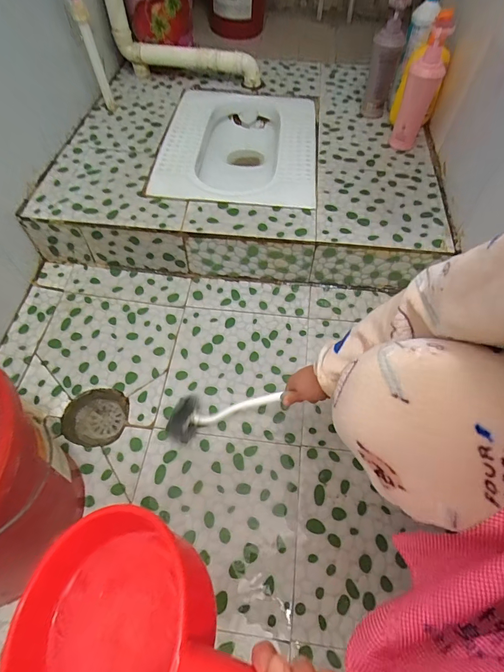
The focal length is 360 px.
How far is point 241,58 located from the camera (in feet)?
3.371

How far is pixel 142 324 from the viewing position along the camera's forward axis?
2.824 feet

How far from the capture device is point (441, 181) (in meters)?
0.944

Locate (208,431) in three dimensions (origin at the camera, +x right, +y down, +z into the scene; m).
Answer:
(-0.089, 0.194, 0.743)

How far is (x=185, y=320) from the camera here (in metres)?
0.874

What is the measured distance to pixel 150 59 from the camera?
3.543 feet

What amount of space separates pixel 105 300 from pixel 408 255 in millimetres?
716

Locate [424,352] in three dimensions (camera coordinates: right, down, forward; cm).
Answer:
(16.5, 1.5, 34.8)

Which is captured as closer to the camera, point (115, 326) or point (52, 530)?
point (52, 530)

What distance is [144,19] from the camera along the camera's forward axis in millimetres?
1001

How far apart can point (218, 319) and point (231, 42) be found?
1622 millimetres

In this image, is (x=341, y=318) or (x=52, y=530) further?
(x=341, y=318)

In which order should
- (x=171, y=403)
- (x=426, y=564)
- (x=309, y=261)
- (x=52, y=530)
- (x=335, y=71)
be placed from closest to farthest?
1. (x=426, y=564)
2. (x=52, y=530)
3. (x=171, y=403)
4. (x=309, y=261)
5. (x=335, y=71)

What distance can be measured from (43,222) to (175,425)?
54.3cm

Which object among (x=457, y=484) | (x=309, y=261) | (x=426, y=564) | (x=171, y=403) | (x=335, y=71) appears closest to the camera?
(x=457, y=484)

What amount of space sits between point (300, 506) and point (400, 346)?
1.415 feet

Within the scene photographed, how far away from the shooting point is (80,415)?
2.645 feet

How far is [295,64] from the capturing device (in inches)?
47.25

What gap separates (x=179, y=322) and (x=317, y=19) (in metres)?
1.668

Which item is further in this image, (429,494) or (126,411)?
(126,411)

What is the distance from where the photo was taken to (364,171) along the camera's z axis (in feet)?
3.125

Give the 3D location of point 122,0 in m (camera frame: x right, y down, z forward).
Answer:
(-0.339, -0.880, 0.953)

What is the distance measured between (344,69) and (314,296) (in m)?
0.810
